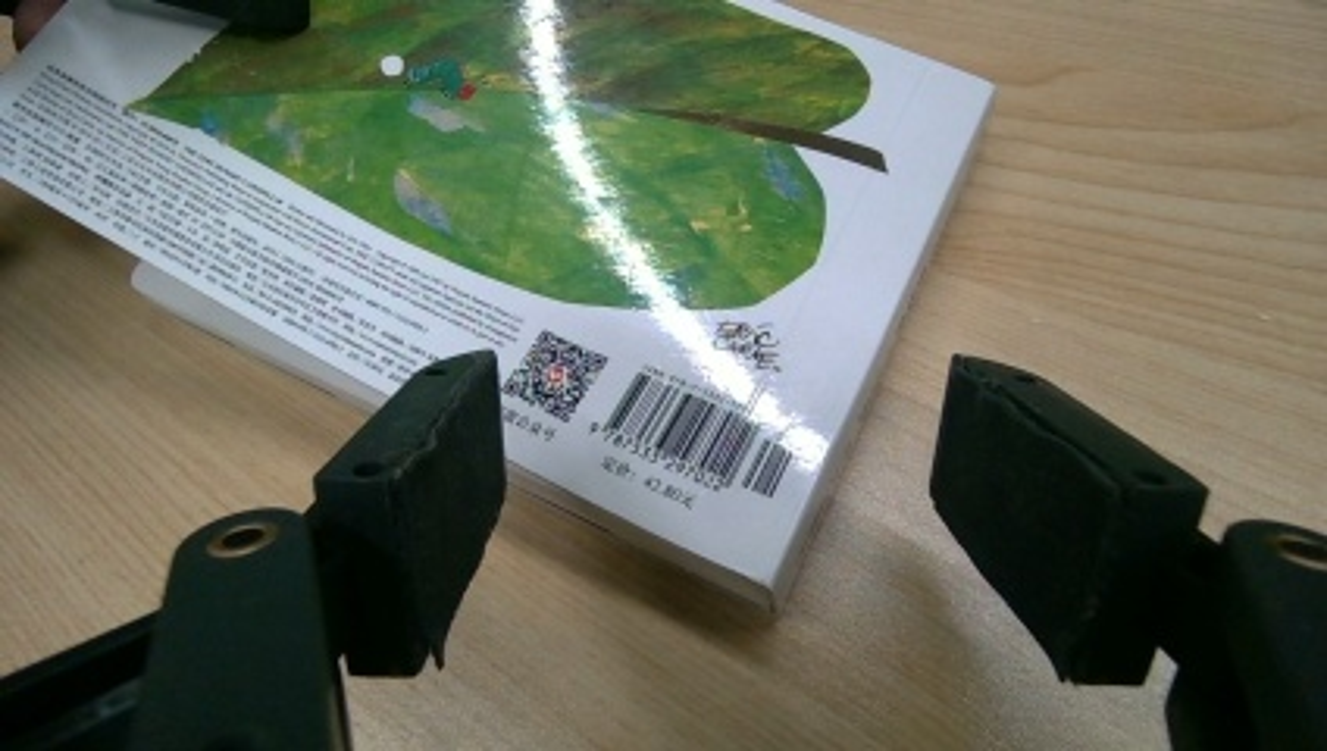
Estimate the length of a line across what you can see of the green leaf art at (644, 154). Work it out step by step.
True size: about 13.6 cm
Edge pixels: (248, 154), (877, 154)
Size in the image = 877 - 248 = 629 px
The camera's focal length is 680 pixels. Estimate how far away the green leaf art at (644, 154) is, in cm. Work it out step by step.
Depth = focal length * true size / size in the image = 680 * 13.6 / 629 = 14.7 cm
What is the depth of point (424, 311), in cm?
12.5
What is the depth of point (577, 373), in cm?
11.5
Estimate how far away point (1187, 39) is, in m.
0.18
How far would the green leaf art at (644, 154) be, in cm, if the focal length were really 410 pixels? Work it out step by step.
Depth = focal length * true size / size in the image = 410 * 13.6 / 629 = 8.9 cm
